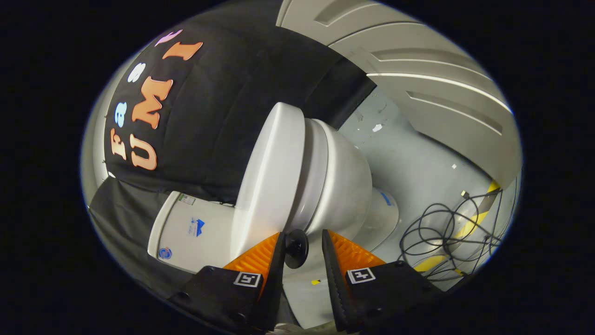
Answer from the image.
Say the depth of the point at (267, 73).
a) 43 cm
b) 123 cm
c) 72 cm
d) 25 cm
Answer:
c
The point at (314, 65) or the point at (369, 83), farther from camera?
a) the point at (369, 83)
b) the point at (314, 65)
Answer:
a
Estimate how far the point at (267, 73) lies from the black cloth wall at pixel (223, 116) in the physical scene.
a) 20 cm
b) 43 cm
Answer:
b
